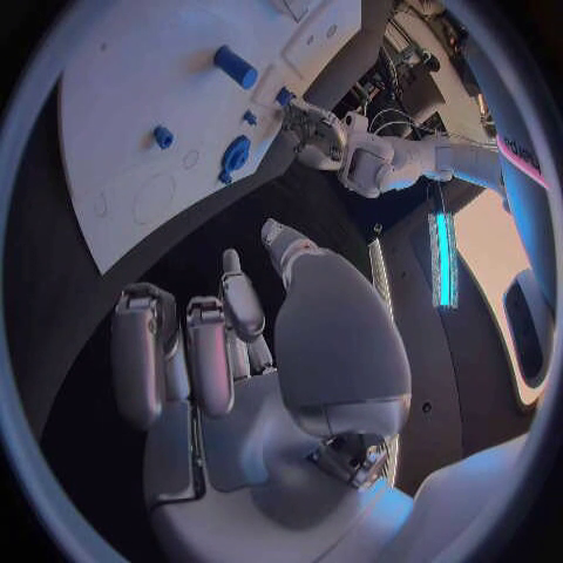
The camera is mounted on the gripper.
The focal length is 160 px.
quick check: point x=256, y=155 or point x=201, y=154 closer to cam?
point x=201, y=154
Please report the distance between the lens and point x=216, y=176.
24.9cm
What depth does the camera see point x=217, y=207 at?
37.1cm
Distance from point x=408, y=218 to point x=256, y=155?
264.9cm
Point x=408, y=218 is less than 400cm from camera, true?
yes
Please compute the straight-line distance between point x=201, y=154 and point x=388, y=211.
272.3cm
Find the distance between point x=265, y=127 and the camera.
25.2cm
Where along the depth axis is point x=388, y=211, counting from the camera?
202.8cm
